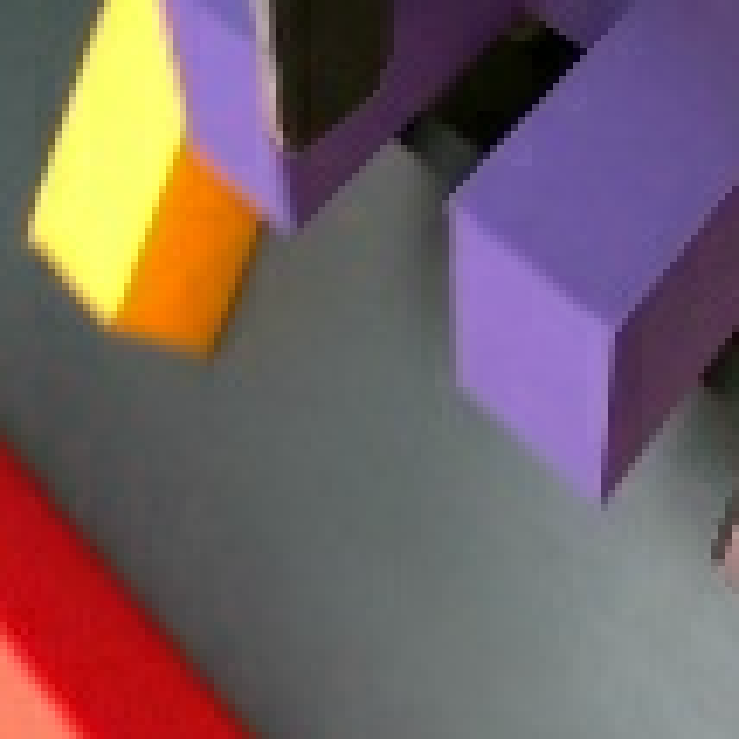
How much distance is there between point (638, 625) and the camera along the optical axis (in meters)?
0.229

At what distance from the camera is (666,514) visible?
9.00 inches

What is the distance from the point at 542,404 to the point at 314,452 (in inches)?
4.90

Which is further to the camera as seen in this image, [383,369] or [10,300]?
[10,300]

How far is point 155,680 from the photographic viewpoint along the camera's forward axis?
27.6 centimetres

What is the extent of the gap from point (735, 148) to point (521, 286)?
36mm

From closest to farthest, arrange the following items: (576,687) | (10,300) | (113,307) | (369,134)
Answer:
(369,134)
(576,687)
(113,307)
(10,300)

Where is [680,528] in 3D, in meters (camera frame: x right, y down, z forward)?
(0.067, 0.026, 0.227)

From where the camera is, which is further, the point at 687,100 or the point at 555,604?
the point at 555,604

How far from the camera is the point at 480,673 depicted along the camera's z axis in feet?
0.814

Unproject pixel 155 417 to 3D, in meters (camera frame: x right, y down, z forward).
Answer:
(-0.059, 0.011, 0.309)

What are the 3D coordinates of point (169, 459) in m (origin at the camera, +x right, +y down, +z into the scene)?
(-0.055, 0.019, 0.305)

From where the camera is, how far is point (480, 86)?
0.245 meters

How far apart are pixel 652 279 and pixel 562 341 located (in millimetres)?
14

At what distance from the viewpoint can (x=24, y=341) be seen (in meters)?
0.340

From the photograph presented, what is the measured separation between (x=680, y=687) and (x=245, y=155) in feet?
0.396

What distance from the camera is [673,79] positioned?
16.5 centimetres

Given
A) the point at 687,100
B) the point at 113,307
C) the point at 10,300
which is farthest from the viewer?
the point at 10,300

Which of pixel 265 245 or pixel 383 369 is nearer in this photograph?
pixel 383 369

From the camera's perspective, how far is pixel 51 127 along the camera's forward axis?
0.342 meters

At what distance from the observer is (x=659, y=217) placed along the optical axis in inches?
5.93

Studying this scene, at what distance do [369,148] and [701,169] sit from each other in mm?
71

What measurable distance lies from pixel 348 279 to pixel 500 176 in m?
0.124
